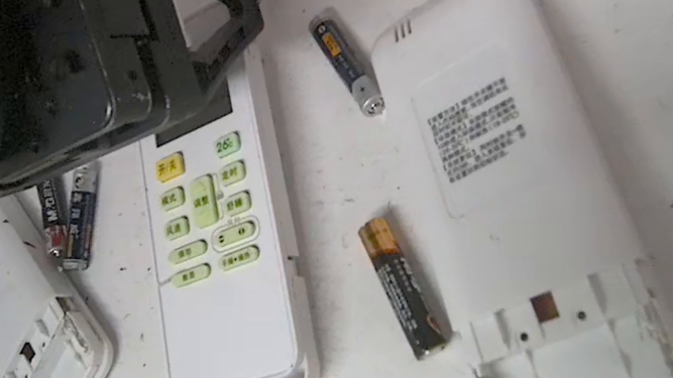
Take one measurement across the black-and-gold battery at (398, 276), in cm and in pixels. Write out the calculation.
True span ~ 4.3 cm
Endpoints: (371, 219), (434, 351)
Apparent span = sqrt((434 - 371)**2 + (351 - 219)**2) = 146 px
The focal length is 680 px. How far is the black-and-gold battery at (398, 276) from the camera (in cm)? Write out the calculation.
Depth = focal length * true span / apparent span = 680 * 4.3 / 146 = 20.0 cm
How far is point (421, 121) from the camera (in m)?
0.205
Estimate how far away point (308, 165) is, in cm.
24.7
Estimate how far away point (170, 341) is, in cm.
24.3
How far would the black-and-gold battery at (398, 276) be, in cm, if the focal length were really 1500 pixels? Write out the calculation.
Depth = focal length * true span / apparent span = 1500 * 4.3 / 146 = 44.2 cm
